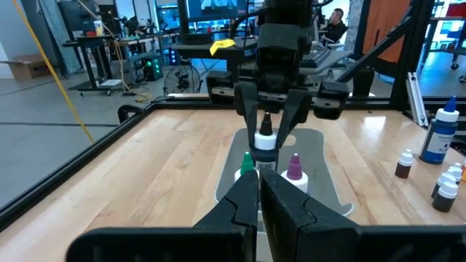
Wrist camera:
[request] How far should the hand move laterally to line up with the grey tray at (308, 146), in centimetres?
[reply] right: 11.6
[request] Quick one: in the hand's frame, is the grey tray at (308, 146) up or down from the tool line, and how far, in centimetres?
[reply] down: 10.6
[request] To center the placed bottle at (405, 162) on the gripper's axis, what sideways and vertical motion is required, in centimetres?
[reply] right: 26.9, then down: 12.1
